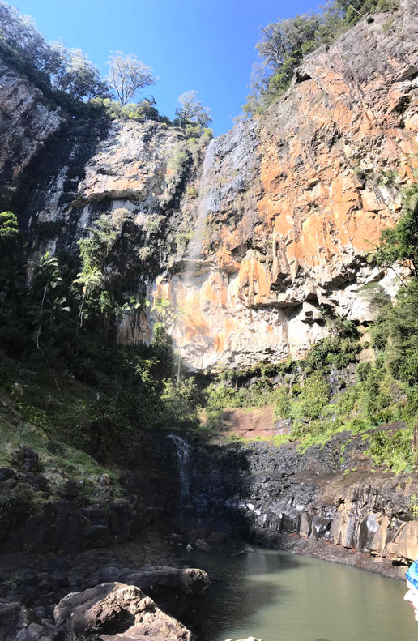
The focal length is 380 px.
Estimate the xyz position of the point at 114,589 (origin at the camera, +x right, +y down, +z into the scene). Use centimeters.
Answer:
(-148, 423, 593)

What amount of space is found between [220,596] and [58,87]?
52112mm

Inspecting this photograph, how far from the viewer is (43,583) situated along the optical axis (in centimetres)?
724

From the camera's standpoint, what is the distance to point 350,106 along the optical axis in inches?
812

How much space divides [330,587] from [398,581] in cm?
173

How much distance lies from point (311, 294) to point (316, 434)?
337 inches

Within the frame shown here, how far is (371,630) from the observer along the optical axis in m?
6.65

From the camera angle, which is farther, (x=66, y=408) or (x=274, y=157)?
(x=274, y=157)

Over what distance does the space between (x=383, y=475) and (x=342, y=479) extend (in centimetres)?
197

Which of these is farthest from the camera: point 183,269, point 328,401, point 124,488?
point 183,269

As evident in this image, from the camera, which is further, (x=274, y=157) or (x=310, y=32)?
(x=310, y=32)

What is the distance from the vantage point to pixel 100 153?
112ft

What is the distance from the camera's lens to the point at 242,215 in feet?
84.8

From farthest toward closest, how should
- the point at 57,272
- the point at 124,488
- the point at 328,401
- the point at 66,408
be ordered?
the point at 57,272, the point at 328,401, the point at 66,408, the point at 124,488

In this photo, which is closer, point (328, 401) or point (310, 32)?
point (328, 401)

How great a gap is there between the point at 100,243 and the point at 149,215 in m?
4.87

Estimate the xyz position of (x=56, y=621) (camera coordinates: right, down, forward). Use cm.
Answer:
(-229, 453, 567)

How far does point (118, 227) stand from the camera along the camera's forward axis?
30.0 metres

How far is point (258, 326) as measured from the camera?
25653 millimetres

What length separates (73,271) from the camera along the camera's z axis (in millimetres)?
28752

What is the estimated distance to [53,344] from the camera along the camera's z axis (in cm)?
2201

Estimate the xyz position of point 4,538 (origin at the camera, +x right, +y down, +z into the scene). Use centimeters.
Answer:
(-437, 466, 806)

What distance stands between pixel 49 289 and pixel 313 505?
21166mm
